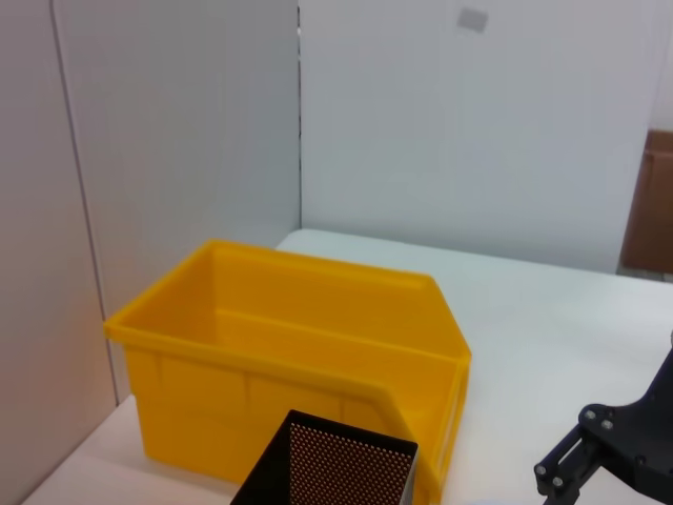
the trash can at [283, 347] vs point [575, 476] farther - the trash can at [283, 347]
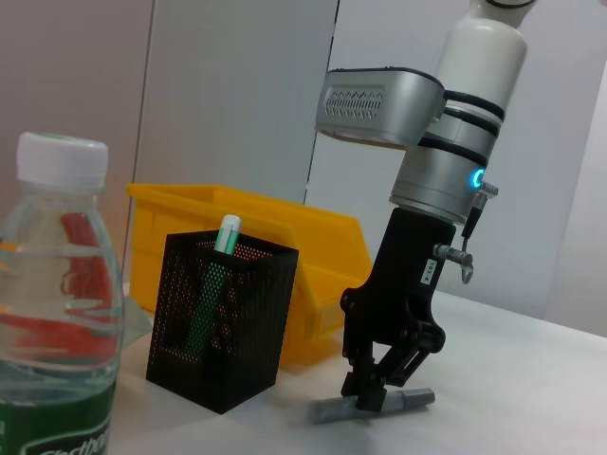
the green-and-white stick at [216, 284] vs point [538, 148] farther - point [538, 148]
